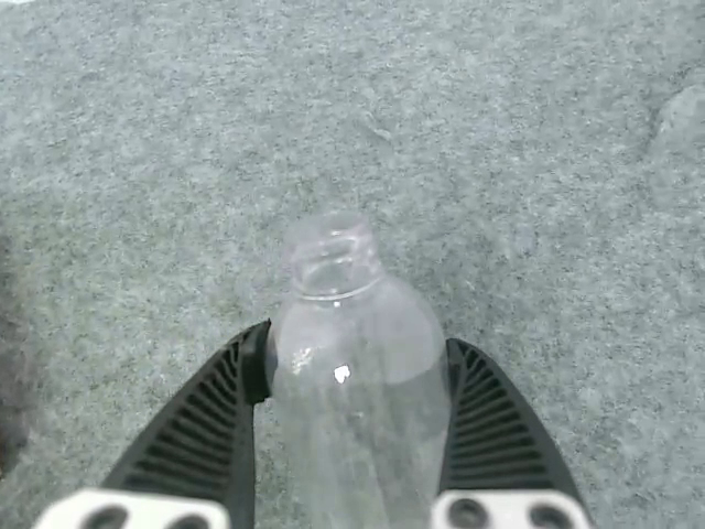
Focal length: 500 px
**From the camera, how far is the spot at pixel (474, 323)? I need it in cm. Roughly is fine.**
22 centimeters

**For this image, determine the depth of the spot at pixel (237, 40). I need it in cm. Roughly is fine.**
30 centimeters

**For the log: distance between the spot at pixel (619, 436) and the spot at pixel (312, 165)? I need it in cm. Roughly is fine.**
19 centimeters

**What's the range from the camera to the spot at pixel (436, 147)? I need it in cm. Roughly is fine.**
26 centimeters

